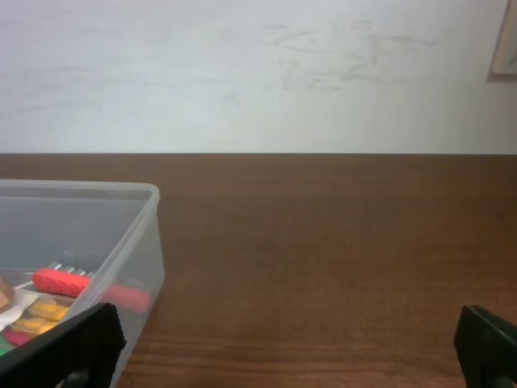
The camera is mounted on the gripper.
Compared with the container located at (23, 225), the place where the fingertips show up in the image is lower.
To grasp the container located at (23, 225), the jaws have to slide left.
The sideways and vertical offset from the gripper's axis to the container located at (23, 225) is 0.250m to the left and 0.094m down.
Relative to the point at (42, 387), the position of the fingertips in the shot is higher.
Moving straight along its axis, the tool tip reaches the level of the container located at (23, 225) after 0.213m.
